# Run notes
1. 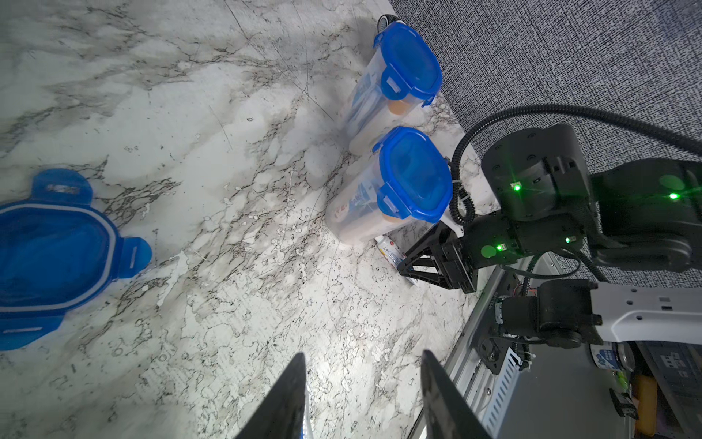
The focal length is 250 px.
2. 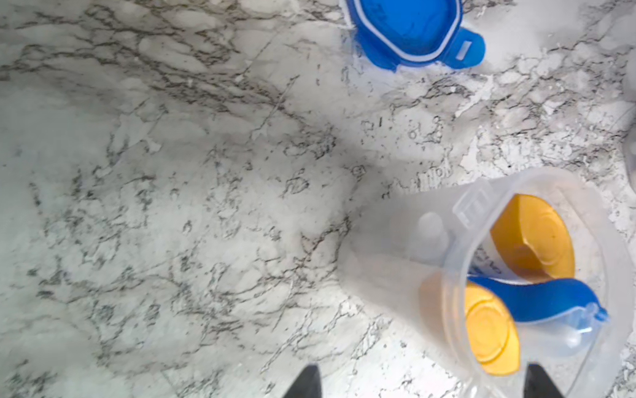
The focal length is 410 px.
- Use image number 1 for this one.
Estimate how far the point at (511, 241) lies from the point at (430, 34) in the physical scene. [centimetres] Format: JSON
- {"answer_cm": 56.3}
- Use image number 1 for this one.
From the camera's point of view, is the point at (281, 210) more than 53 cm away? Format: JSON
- {"answer": false}
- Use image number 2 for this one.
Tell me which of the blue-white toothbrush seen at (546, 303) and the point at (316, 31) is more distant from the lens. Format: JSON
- {"answer": "point at (316, 31)"}
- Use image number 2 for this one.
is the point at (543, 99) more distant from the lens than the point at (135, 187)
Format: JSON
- {"answer": true}
